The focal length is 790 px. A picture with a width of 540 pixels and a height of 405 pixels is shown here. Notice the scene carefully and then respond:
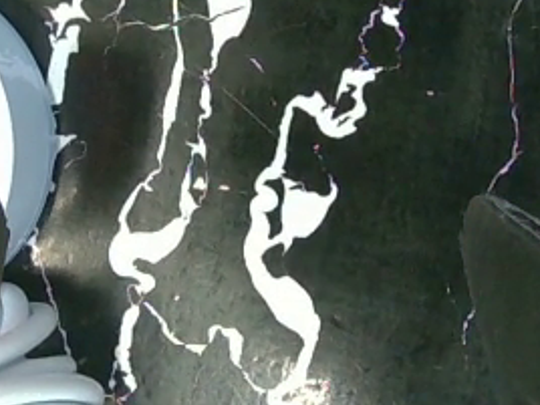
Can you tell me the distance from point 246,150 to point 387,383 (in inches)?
3.08

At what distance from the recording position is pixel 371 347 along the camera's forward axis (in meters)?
0.233

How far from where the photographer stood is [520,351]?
122 mm

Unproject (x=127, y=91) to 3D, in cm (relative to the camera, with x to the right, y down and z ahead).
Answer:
(-4.2, -3.2, 22.7)

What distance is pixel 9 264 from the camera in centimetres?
23.9

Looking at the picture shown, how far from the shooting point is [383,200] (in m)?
0.226

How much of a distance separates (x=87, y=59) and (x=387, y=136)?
8.9cm

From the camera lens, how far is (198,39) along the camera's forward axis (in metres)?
0.223

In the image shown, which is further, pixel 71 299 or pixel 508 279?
pixel 71 299

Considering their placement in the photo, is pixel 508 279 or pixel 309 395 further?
pixel 309 395

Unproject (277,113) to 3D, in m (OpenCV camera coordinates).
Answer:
(0.002, -0.026, 0.224)

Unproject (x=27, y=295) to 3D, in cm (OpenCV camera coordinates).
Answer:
(-7.3, 2.8, 24.0)

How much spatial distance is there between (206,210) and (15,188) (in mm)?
55

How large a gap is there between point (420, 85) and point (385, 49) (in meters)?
0.014

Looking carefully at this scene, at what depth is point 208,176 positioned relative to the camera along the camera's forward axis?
0.229m

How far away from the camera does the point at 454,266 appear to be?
22.7 centimetres

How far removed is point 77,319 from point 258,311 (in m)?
0.055

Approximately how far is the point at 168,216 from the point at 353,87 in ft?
0.215

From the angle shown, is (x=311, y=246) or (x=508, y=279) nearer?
(x=508, y=279)

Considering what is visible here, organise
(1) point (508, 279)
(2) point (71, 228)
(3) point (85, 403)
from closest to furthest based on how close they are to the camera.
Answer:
(1) point (508, 279) < (3) point (85, 403) < (2) point (71, 228)

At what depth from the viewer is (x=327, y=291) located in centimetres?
23.2

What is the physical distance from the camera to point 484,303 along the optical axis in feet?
0.456

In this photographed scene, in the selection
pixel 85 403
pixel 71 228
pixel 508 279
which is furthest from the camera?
pixel 71 228
